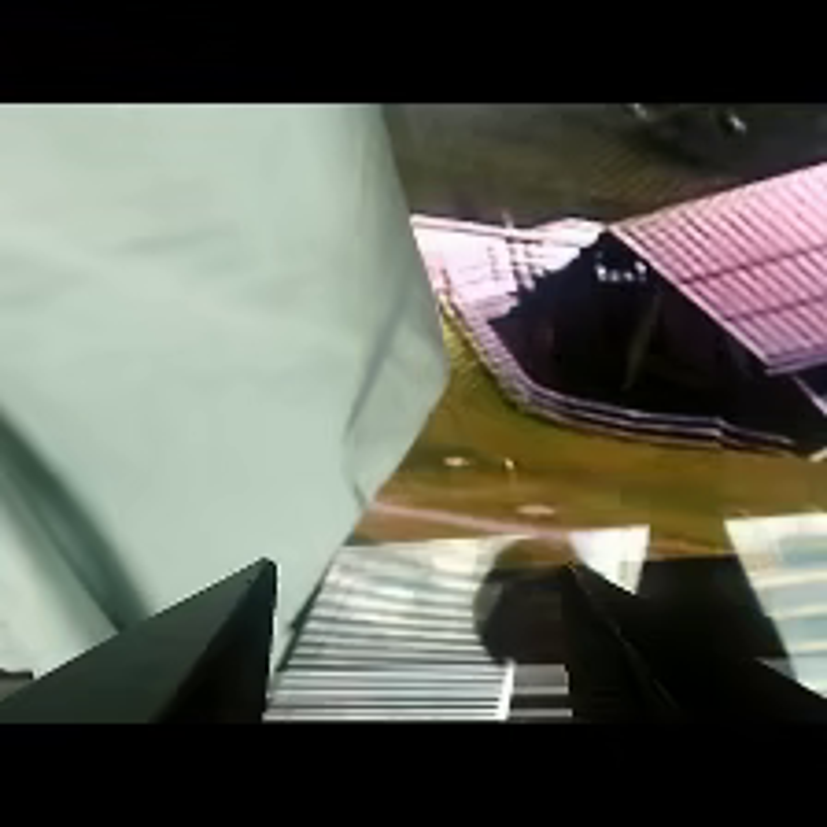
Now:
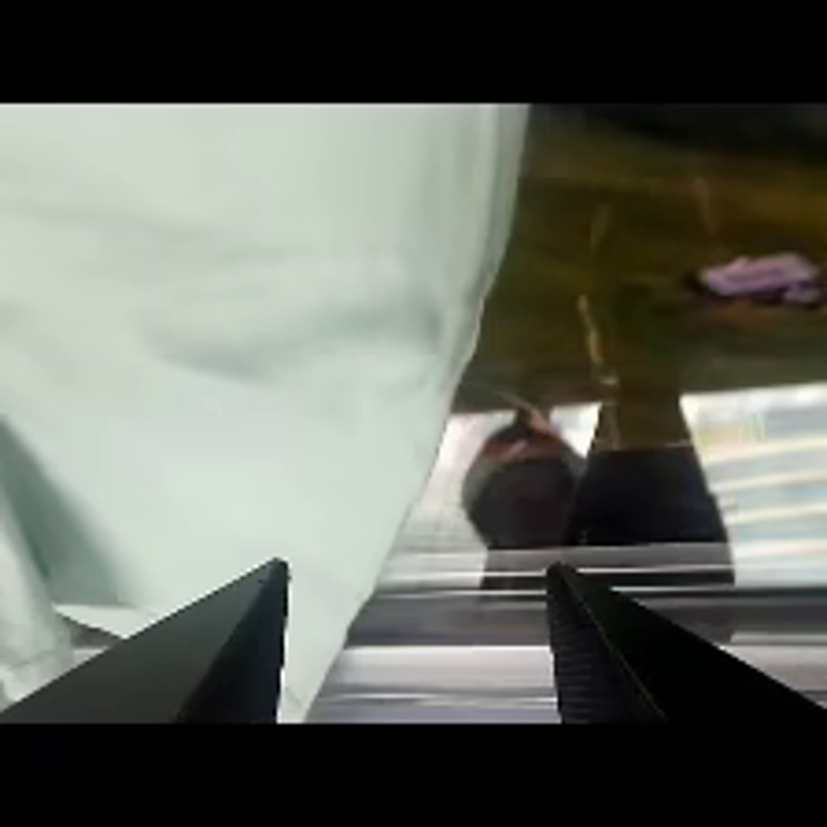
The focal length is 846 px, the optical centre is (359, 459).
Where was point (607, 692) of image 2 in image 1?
on the gripper
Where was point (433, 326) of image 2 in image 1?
moved
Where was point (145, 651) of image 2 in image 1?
on the gripper
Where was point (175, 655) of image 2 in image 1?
on the gripper
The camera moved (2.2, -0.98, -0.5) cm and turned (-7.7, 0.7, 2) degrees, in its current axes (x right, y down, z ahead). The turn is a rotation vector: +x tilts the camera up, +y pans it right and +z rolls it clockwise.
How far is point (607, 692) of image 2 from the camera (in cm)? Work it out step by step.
Match in image 1: it moves with the camera, so can't triangulate
Estimated depth ≈ 13.8 cm
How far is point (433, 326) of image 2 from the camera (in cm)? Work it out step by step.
Match in image 1: it moved, so can't triangulate
Estimated depth ≈ 26.3 cm
